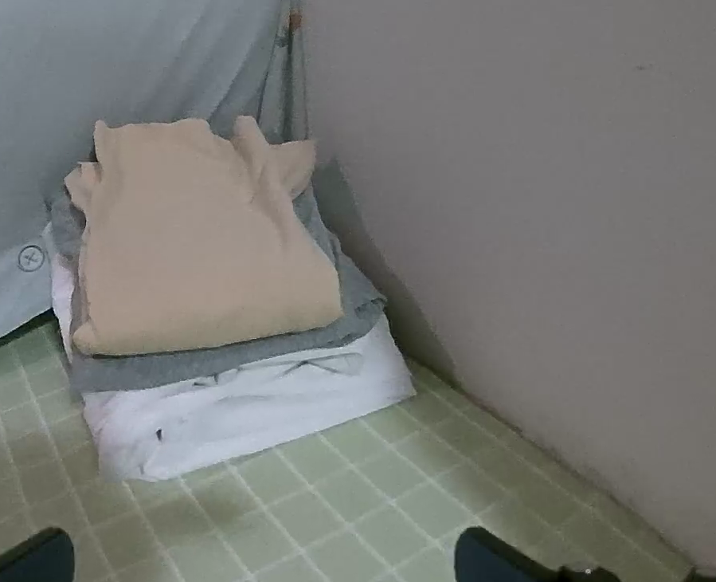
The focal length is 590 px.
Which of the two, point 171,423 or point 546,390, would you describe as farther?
point 546,390

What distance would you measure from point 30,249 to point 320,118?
31.0cm

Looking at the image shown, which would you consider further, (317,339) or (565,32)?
(317,339)

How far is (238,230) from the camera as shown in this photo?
433 mm

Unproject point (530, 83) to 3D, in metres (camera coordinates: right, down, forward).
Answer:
(0.119, -0.142, 0.375)

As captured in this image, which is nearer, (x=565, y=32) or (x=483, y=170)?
(x=565, y=32)

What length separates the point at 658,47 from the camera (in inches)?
11.43

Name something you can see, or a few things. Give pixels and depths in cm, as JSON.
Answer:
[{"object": "green checked sheet", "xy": [297, 550], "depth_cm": 34.2}, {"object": "plain wall", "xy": [614, 151], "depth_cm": 34.1}, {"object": "beige garment", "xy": [200, 263], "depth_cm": 40.6}]

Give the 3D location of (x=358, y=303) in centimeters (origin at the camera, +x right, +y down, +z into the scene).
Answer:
(0.1, 0.9, 44.1)

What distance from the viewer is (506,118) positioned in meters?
0.399

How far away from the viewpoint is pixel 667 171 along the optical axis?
313mm

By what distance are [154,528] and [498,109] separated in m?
0.372

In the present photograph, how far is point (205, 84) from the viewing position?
0.526m

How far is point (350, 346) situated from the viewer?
427 mm

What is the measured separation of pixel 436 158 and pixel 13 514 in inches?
16.37

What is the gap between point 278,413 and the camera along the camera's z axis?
414 millimetres

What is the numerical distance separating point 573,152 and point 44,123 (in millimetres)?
424

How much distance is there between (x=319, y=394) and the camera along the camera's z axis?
1.406ft
